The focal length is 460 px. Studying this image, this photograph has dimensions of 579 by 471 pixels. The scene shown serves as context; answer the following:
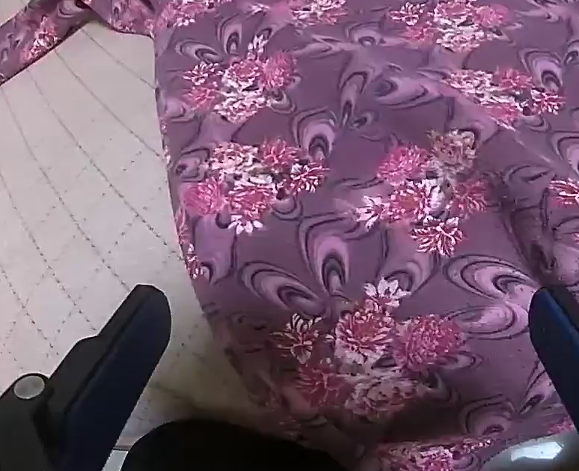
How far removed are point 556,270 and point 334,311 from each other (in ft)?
0.304

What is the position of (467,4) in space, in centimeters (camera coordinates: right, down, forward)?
(10.9, -14.1, 24.4)

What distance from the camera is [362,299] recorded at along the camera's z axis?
0.635 ft

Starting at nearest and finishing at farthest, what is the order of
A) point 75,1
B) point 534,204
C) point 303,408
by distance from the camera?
point 534,204, point 303,408, point 75,1

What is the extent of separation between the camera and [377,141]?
21.4 centimetres

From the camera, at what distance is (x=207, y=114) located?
0.250 m

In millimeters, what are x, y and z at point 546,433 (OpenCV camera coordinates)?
(114, 98, 177)

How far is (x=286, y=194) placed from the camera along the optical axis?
8.62 inches

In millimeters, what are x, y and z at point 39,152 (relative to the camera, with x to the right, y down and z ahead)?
(-189, -54, 305)

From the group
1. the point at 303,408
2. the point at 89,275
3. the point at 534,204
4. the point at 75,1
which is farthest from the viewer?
the point at 75,1

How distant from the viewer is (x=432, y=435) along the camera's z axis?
0.182 metres

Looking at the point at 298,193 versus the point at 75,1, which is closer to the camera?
the point at 298,193

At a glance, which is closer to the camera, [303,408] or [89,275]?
[303,408]

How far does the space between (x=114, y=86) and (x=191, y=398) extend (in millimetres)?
228

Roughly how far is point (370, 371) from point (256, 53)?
19.3cm

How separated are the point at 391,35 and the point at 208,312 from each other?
0.186 metres

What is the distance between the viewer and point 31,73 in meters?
0.368

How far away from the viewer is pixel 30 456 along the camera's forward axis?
59 mm

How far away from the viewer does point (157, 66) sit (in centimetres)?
28.6

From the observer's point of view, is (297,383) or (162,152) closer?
(297,383)

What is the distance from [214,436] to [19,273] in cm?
16.4

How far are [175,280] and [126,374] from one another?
5.16 inches

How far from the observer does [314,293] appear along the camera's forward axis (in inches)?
7.86
